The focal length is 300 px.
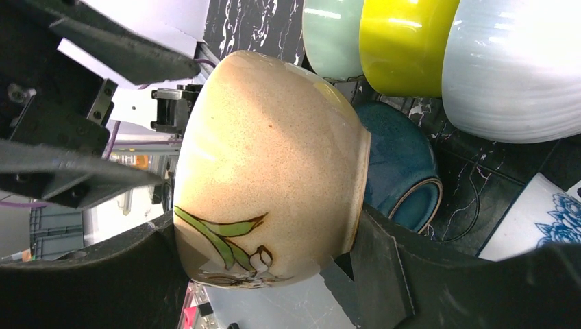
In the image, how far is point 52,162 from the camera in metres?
0.151

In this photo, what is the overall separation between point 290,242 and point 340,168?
32mm

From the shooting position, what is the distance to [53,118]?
0.181 m

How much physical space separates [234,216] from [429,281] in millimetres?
62

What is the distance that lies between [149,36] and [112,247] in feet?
2.292

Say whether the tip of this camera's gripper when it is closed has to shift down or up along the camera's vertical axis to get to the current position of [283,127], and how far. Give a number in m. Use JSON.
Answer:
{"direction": "up", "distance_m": 0.031}

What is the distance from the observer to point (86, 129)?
20.0 centimetres

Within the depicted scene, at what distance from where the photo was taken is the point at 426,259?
69 mm

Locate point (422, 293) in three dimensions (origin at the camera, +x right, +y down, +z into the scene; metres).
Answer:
(0.029, 0.028, 0.066)

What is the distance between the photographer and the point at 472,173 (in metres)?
0.240

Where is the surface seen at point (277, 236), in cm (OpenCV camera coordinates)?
(-0.5, 2.4, 10.4)

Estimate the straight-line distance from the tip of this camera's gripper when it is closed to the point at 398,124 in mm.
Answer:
109

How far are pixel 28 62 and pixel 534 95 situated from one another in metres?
0.261

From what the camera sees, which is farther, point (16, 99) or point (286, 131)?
point (16, 99)

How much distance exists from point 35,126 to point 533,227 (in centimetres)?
26.6

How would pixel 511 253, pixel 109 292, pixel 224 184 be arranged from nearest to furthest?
pixel 109 292 < pixel 224 184 < pixel 511 253

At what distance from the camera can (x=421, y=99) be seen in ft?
0.899

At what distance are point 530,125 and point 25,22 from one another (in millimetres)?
273

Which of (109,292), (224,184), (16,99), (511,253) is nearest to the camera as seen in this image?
(109,292)

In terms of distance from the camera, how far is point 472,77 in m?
0.133

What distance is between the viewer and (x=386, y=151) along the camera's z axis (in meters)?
0.192

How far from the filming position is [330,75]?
25.2 centimetres

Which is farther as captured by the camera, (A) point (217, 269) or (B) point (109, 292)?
(A) point (217, 269)

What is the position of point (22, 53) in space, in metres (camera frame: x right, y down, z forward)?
(-0.154, -0.066, 0.169)

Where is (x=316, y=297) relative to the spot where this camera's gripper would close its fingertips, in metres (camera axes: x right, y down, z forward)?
(0.043, 0.156, 0.248)

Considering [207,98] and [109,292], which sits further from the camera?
[207,98]

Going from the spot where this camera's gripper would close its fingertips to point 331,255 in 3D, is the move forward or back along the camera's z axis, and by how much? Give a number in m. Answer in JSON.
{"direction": "back", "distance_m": 0.030}
